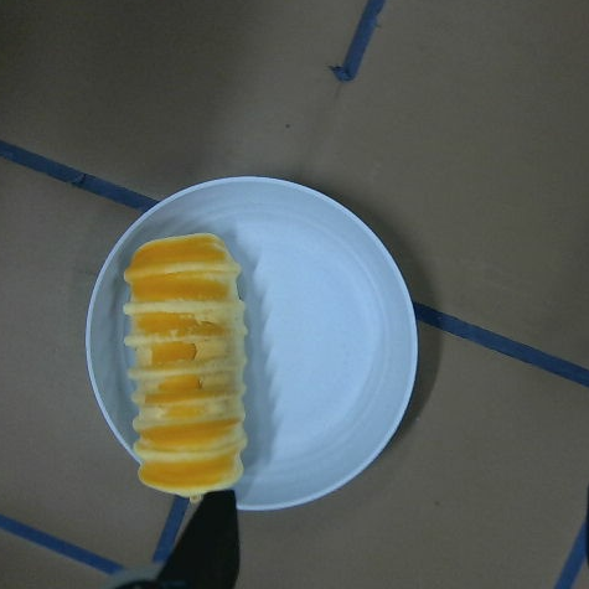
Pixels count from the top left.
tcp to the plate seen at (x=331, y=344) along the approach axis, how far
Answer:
~0.197 meters
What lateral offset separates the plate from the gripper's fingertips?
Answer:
left: 0.034 meters
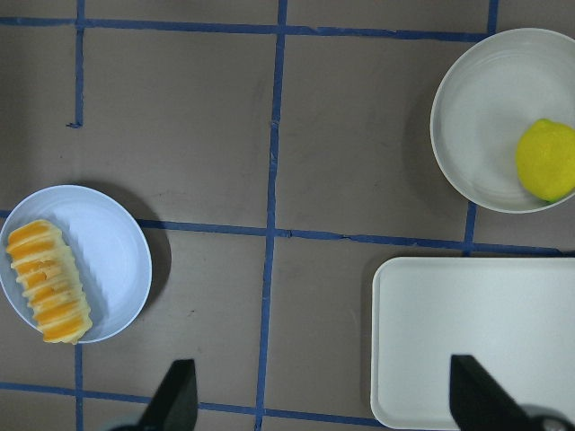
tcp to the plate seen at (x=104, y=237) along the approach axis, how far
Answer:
~0.367 meters
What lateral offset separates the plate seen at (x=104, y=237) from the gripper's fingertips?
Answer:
left: 0.247 meters
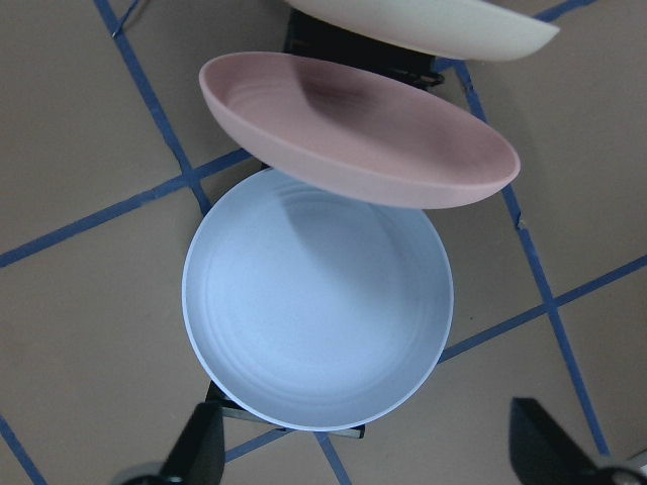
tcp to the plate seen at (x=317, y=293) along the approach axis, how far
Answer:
~0.229 meters
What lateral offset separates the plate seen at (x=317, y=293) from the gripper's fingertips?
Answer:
left: 0.020 meters
